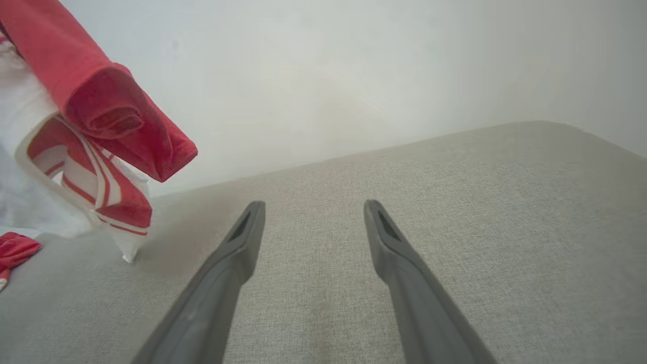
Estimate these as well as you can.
Input: If I'm looking through this camera, how far away is pixel (588, 223)? In meters, please.
Output: 0.197 m.
Input: Which is the more distant of pixel (404, 156) and the garment seen at (106, 110)?
Output: Pixel (404, 156).
Input: Pixel (481, 56) is further than pixel (123, 274) by how much? In meters, please.
Output: 0.183 m.
Input: What's the straight distance from pixel (235, 91) over to the garment seen at (106, 110)? In meters, please.
Output: 0.384 m.
Input: So how far away from us is pixel (537, 59) in this picture? In meters, please.
Output: 0.451 m.
Input: Please estimate how far pixel (588, 223) lies from pixel (368, 134). In meters, please.
Output: 0.397 m.
Input: How far is pixel (368, 134) from me, looking through this camera? In meters, please.
Output: 0.548 m.
Input: Quick check: how far is pixel (404, 156) from pixel (481, 56)? In meters, please.
Output: 0.288 m.
